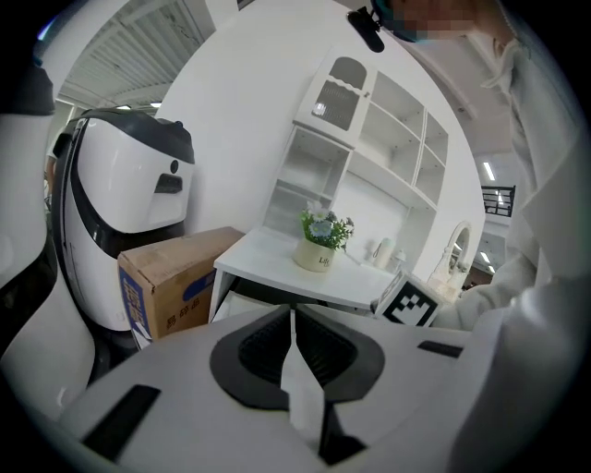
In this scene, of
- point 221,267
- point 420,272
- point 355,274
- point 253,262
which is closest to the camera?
point 221,267

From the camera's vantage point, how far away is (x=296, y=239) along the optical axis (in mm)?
691

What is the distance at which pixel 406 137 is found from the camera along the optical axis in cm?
59.0

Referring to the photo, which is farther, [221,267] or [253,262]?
[253,262]

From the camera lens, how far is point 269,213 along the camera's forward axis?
0.816 meters

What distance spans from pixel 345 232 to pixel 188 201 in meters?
0.934

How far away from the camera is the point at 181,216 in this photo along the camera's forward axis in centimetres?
58.0

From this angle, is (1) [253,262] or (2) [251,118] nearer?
(1) [253,262]

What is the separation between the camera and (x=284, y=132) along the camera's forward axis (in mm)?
715

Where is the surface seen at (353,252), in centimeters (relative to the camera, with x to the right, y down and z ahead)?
(41.7, 10.8, 92.3)

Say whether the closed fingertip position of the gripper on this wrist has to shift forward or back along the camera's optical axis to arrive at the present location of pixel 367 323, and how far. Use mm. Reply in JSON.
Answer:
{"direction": "back", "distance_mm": 44}

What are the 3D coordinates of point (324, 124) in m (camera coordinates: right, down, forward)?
(0.136, -0.492, 0.502)

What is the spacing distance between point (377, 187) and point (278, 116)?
781mm

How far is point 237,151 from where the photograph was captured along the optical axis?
0.724m

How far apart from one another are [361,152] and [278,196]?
1.632ft

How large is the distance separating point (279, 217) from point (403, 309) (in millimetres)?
757

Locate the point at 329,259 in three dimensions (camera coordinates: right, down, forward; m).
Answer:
(0.106, 0.065, 0.401)

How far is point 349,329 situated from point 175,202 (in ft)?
2.416

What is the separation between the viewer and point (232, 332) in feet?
0.198

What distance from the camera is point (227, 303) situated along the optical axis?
0.309 meters

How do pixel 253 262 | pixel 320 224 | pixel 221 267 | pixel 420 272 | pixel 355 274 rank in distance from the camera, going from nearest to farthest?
pixel 221 267 < pixel 253 262 < pixel 320 224 < pixel 355 274 < pixel 420 272

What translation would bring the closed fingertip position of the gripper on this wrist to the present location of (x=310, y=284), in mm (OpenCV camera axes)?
(32, 55, 200)

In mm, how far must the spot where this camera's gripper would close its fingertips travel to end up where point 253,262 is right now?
223

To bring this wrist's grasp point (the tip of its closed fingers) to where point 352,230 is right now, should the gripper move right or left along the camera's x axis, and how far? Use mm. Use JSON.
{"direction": "right", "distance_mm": 175}

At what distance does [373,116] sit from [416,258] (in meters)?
0.900

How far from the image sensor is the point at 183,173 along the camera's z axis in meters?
0.488

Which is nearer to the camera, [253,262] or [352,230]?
[253,262]
